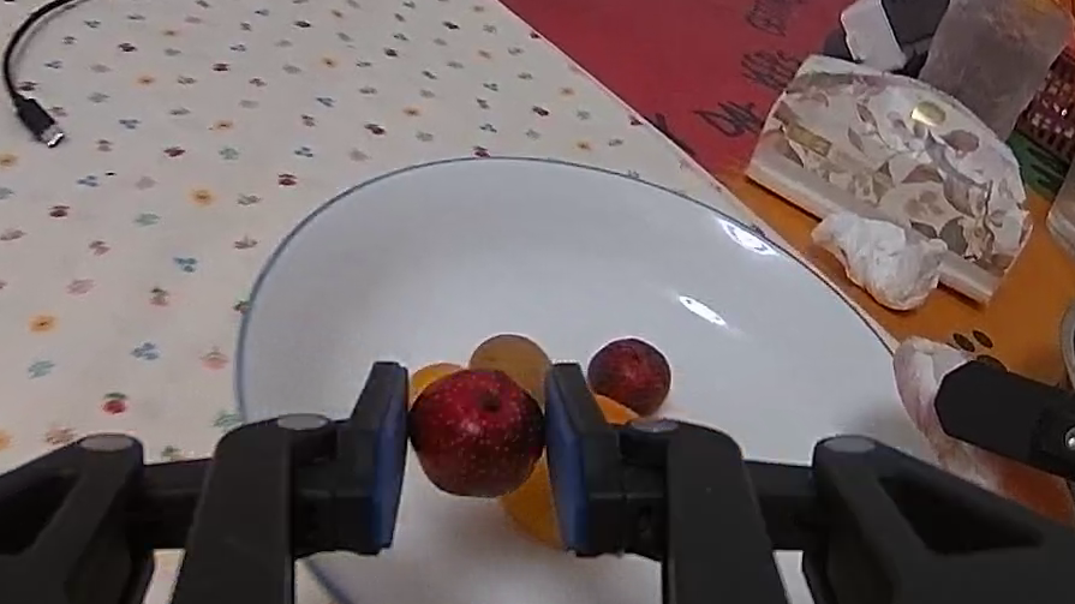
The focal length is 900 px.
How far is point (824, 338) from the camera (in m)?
0.28
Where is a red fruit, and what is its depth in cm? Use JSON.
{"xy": [473, 424], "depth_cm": 14.0}
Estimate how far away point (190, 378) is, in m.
0.25
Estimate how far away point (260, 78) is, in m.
0.38
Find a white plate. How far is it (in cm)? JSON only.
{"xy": [440, 257], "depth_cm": 28.5}
